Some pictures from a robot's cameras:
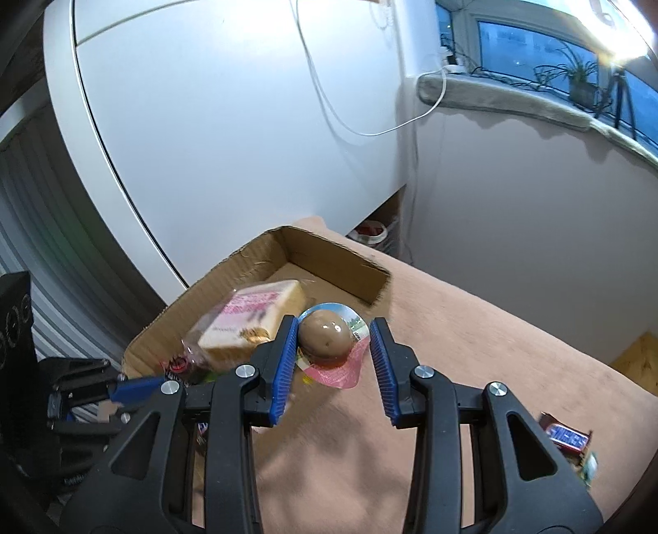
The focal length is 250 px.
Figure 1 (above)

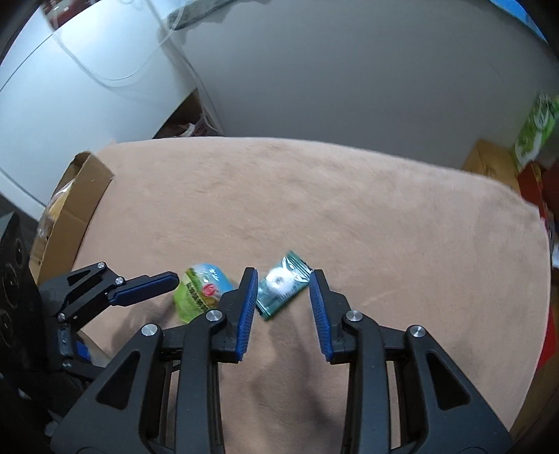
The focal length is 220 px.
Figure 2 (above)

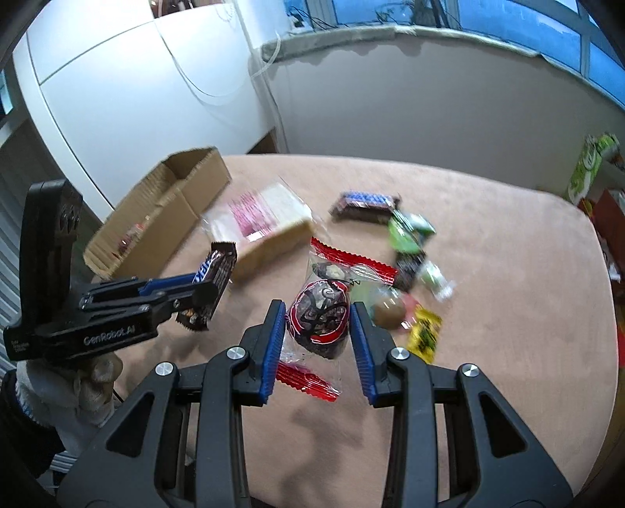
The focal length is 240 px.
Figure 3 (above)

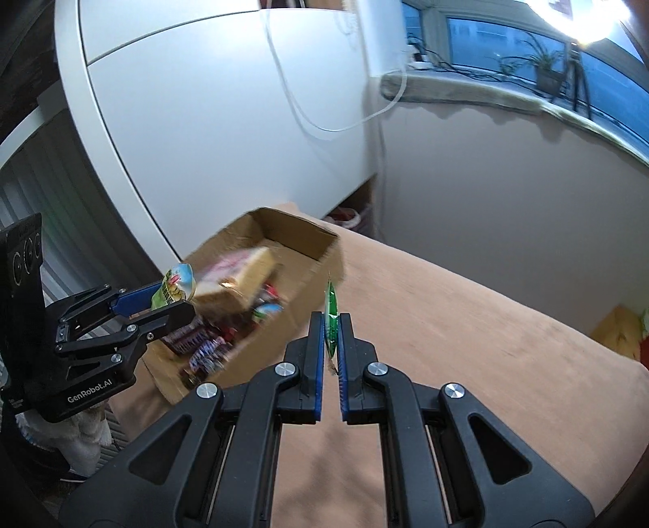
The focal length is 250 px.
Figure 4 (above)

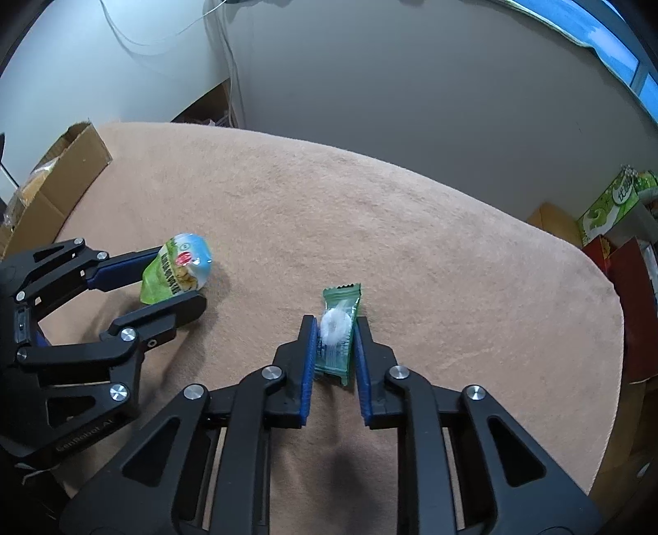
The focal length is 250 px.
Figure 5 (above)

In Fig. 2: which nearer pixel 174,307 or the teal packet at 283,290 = the teal packet at 283,290
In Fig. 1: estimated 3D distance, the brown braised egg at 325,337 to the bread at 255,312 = 4 inches
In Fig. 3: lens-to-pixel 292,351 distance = 4 inches
